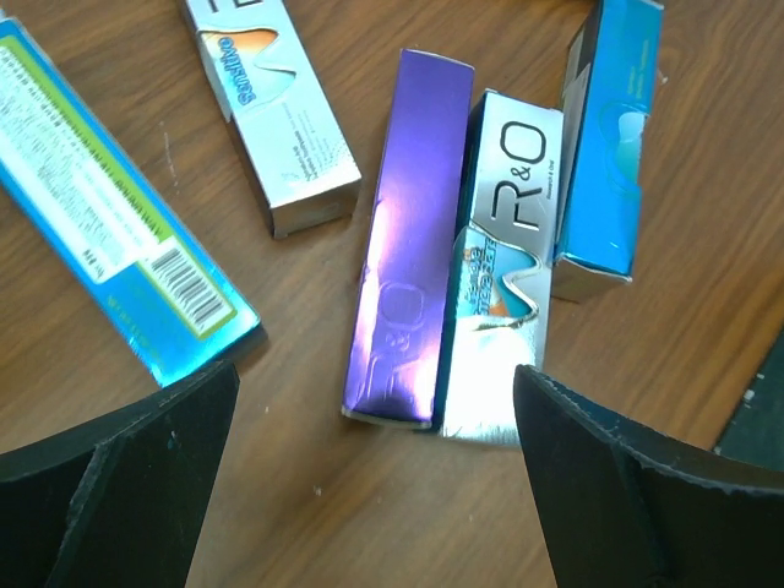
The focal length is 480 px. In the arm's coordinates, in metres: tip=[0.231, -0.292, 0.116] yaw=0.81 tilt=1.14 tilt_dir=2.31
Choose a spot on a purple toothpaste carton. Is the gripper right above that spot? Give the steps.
Purple toothpaste carton: at (396, 346)
Where the gripper would land: (357, 393)
Gap right in the picture ~ 0.017 m
Gap up in the picture ~ 0.022 m
Picture right, in the arm's axes = (cos(yaw), sin(yaw)) = (cos(0.81), sin(0.81)) = (0.689, 0.724)
Picture up, in the arm's axes = (-sin(yaw), cos(yaw)) = (-0.724, 0.689)
Move = gap right * picture right + gap up * picture up = 0.017 * (0.689, 0.724) + 0.022 * (-0.724, 0.689) = (-0.004, 0.027) m
Target = tip + move = (0.231, -0.292) + (-0.004, 0.027) = (0.227, -0.265) m
Distance to move = sqrt((-0.004)**2 + 0.027**2) = 0.027 m
Lined up (within 0.02 m)? 0.027 >= 0.02, so no
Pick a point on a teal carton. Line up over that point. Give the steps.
Teal carton: at (610, 67)
Where the gripper would land: (357, 393)
Gap right in the picture ~ 0.142 m
Gap up in the picture ~ 0.187 m
Picture right, in the arm's axes = (cos(yaw), sin(yaw)) = (cos(0.81), sin(0.81)) = (0.689, 0.724)
Picture up, in the arm's axes = (-sin(yaw), cos(yaw)) = (-0.724, 0.689)
Move = gap right * picture right + gap up * picture up = 0.142 * (0.689, 0.724) + 0.187 * (-0.724, 0.689) = (-0.038, 0.232) m
Target = tip + move = (0.231, -0.292) + (-0.038, 0.232) = (0.193, -0.060) m
Distance to move = sqrt((-0.038)**2 + 0.232**2) = 0.235 m
Lined up to begin with (within 0.02 m)? 0.235 >= 0.02, so no
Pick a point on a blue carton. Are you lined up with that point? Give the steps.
Blue carton: at (180, 315)
Where the gripper would land: (357, 393)
Gap right in the picture ~ -0.075 m
Gap up in the picture ~ 0.032 m
Picture right, in the arm's axes = (cos(yaw), sin(yaw)) = (cos(0.81), sin(0.81)) = (0.689, 0.724)
Picture up, in the arm's axes = (-sin(yaw), cos(yaw)) = (-0.724, 0.689)
Move = gap right * picture right + gap up * picture up = -0.075 * (0.689, 0.724) + 0.032 * (-0.724, 0.689) = (-0.075, -0.032) m
Target = tip + move = (0.231, -0.292) + (-0.075, -0.032) = (0.156, -0.324) m
Distance to move = sqrt((-0.075)**2 + (-0.032)**2) = 0.082 m
Lined up (within 0.02 m)? 0.082 >= 0.02, so no
